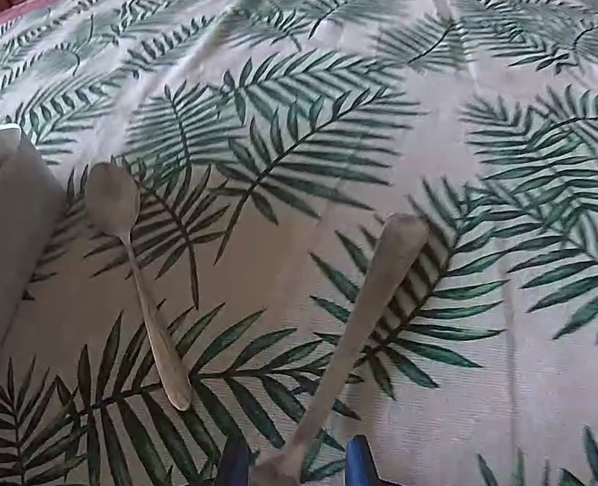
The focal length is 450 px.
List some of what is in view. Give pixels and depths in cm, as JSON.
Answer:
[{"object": "metal fork", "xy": [299, 431], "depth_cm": 14.5}, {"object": "leaf-print tablecloth", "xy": [555, 299], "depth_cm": 16.6}, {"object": "metal spoon", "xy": [133, 254], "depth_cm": 20.5}]

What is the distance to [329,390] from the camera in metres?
0.151

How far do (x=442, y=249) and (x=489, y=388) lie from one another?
0.064m

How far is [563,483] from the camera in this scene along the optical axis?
12.1 centimetres

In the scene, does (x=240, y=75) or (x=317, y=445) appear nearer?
(x=317, y=445)

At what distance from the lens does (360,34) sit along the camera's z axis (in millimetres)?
318

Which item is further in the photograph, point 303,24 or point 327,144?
point 303,24

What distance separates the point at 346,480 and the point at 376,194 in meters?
0.137

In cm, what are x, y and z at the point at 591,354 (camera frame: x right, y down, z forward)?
(11.7, 3.8, 14.9)

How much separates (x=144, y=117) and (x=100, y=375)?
179 millimetres

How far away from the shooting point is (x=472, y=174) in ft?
0.701

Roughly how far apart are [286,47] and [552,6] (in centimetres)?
28.3

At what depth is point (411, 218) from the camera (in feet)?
0.653

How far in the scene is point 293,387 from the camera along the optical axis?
0.157 m

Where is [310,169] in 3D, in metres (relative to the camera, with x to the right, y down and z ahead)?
(0.005, -0.037, 0.226)

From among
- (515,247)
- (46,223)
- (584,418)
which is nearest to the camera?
(584,418)

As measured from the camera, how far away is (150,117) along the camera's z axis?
0.916 ft

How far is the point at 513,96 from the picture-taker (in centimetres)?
25.6
